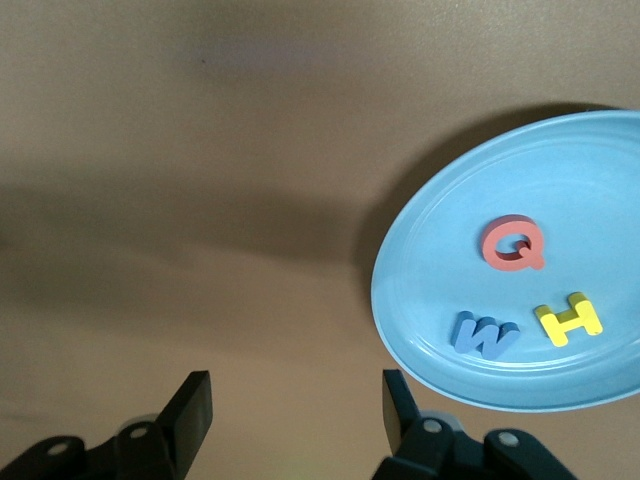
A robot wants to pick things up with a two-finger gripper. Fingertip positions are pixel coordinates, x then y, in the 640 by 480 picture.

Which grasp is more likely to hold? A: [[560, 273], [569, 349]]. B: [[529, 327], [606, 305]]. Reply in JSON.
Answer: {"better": "B", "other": "slips"}

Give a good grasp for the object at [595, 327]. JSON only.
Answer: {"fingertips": [[526, 333], [611, 301]]}

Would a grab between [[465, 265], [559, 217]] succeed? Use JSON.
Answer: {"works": true}

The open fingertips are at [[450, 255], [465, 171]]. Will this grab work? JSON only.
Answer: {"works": false, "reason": "misses"}

